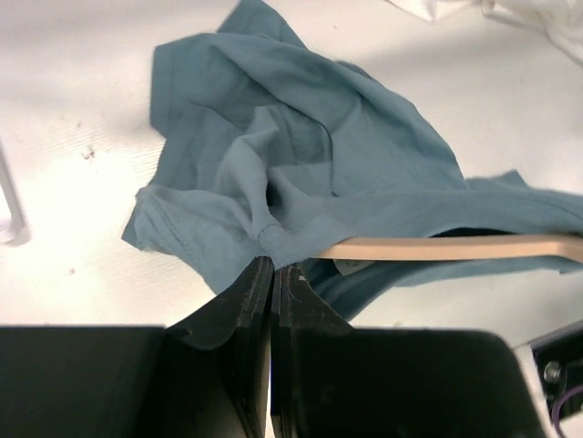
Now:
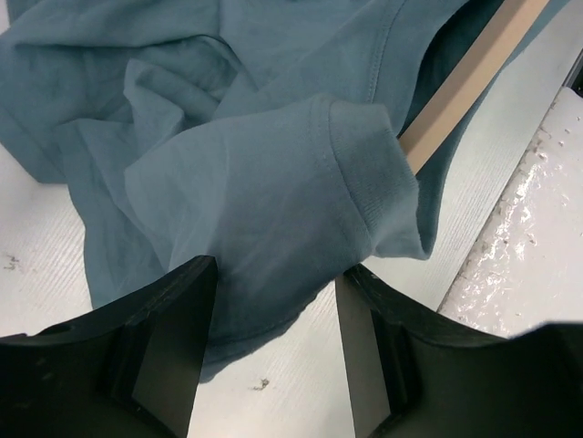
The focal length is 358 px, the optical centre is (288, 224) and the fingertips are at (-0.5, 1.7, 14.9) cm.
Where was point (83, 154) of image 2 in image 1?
[192, 130]
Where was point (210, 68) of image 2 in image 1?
[309, 146]
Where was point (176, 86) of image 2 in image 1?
[282, 138]
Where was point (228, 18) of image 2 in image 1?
[344, 128]
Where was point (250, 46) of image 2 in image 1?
[346, 154]
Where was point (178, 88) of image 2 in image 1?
[282, 140]
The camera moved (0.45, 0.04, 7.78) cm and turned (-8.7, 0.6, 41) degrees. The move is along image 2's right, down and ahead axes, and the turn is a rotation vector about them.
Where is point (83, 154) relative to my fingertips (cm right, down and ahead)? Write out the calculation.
Match in image 1: (192, 130)
Lens distortion: small
Without the rotation = (192, 130) rotated by (8.7, -0.6, -41) degrees = (126, 166)
Parallax in x = 126 − 83 = 43 px
Pixels from centre = 126 − 288 = -162 px
Depth = (focal length × move right − pixels from centre × move ahead) ÷ parallax = (358 × 0.45 − (-162) × 7.78) ÷ 43 = (161.1 − (-1260.36)) ÷ 43 = 1421.46 ÷ 43 = 33.1 cm
Right of the camera ≈ -19.2 cm
Down from the camera ≈ -6.5 cm
Offset = (right, down, depth) − fingertips = (-19.2, -6.5, 33.1) − (-0.5, 1.7, 14.9) = (-18.7, -8.2, 18.2) cm
Would closing now pinch that exact spot? no
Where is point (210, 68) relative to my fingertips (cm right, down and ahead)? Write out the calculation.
Match in image 1: (309, 146)
Lens distortion: small
Without the rotation = (309, 146) rotated by (8.7, -0.6, -41) degrees = (228, 98)
Parallax in y = 98 − 68 = 30 px
Pixels from centre = 98 − 224 = -126 px
Depth = (focal length × move down − pixels from centre × move ahead) ÷ parallax = (358 × 0.04 − (-126) × 7.78) ÷ 30 = (14.32 − (-980.28)) ÷ 30 = 994.6 ÷ 30 = 33.2 cm
Right of the camera = (x − centre x) × depth ÷ focal length = (210 − 288) × 33.2 ÷ 358 = -7.2 cm
Down from the camera = (y − centre y) × depth ÷ focal length = (68 − 224) × 33.2 ÷ 358 = -14.5 cm
Offset = (right, down, depth) − fingertips = (-7.2, -14.5, 33.2) − (-0.5, 1.7, 14.9) = (-6.7, -16.2, 18.3) cm
Would closing now pinch that exact spot? no
